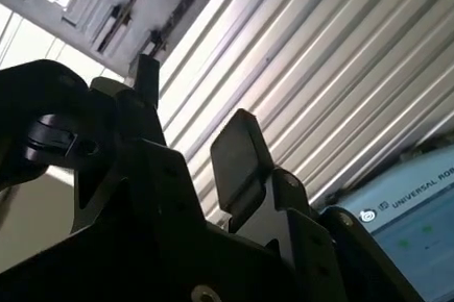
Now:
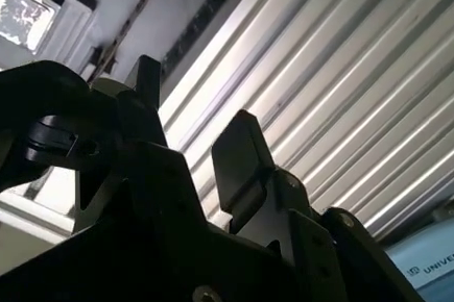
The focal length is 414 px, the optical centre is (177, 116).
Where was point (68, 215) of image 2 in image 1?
hidden
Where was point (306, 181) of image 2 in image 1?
[291, 128]
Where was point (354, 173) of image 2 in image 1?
[332, 120]
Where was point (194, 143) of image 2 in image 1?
[195, 92]
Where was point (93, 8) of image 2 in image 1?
out of view
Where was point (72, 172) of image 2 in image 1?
hidden
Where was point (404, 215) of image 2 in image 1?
[376, 159]
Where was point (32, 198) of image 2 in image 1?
hidden
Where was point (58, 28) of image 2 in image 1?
out of view
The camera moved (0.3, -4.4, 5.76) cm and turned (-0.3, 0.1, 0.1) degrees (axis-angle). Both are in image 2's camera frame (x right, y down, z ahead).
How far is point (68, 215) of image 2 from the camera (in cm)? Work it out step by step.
Same point in image 1: hidden, so can't triangulate
Estimated depth ~ 35.3 cm
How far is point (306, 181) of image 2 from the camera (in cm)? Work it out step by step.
Same point in image 1: (291, 128)
Lens distortion: small
With the camera's turn undone = (291, 128) rotated by (0.3, -0.1, -0.1) degrees = (290, 126)
Shift in y = 126 - 181 = -55 px
Pixels from centre = 126 - 116 = 10 px
Depth = (focal length * move down - pixels from centre * move ahead) / shift = (414 * (-4.4) - 10 * 5.76) / (-55) = (-1821.6 - 57.6) / (-55) = -1879.2 / (-55) = 34.2 cm
